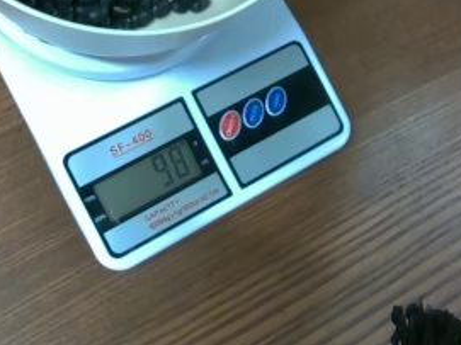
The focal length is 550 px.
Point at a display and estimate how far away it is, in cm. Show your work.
Position in the image: (164, 170)
Opposite edges: (102, 206), (194, 155)
Size in the image = sqrt((194 - 102)^2 + (206 - 155)^2) = 105 px
True size: about 5.2 cm
Distance from the camera = focal length * true size / size in the image = 550 * 5.2 / 105 = 27.2 cm
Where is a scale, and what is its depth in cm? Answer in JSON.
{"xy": [176, 133], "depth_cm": 27.5}
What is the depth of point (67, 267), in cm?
27.3
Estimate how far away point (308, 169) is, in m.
0.304
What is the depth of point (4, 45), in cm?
26.9
